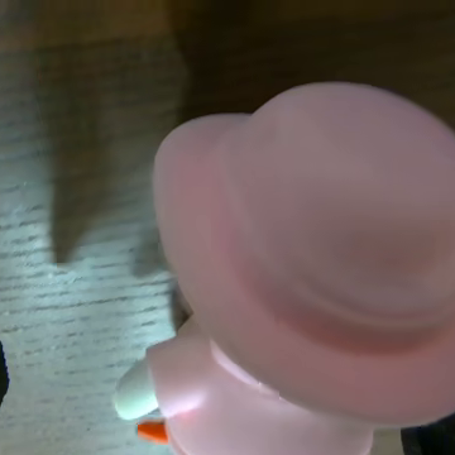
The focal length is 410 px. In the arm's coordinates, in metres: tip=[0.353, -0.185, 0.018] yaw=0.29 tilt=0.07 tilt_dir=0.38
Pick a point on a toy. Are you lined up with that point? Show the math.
Toy: pixel (336, 266)
Spot straight below the gripper: (193, 376)
Offset right in the picture ≈ 0.026 m
Offset up in the picture ≈ 0.033 m
Picture right, in the arm's axes = (cos(yaw), sin(yaw)) = (cos(0.29), sin(0.29)) = (0.958, 0.286)
Picture up, in the arm's axes = (-sin(yaw), cos(yaw)) = (-0.286, 0.958)
Move = offset right × picture right + offset up × picture up = 0.026 × (0.958, 0.286) + 0.033 × (-0.286, 0.958) = (0.015, 0.039) m
Target = tip + move = (0.353, -0.185) + (0.015, 0.039) = (0.368, -0.146) m
Length of the move = √(0.015² + 0.039²) = 0.042 m
Lined up (within 0.02 m)? 0.042 ≥ 0.02, so no
